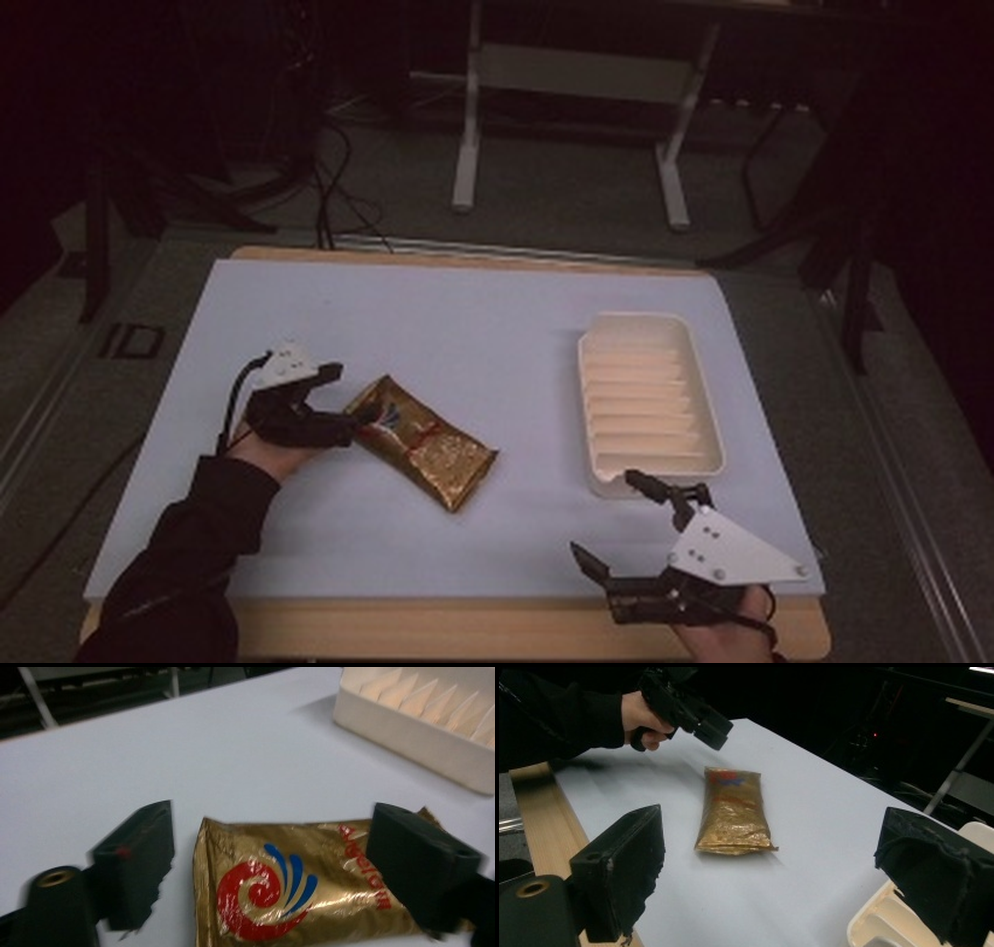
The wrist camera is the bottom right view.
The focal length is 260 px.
What's the depth of the packet at [732, 813] in this frame, in centimeters?
Answer: 33.8 centimeters
Judging from the image, how far is the spot at [518, 702] from the packet at [732, 813], in centimeters?
Answer: 28.2 centimeters
Please verify whether the lens is less than 89 centimeters from the spot at [930, 793]. (yes/no)
Answer: no
Estimate the camera's range to the spot at [647, 818]. Answer in centimeters.
Answer: 8.2 centimeters
Compared with the spot at [518, 702], is the spot at [783, 783] farther from the camera? (yes/no)
Answer: yes
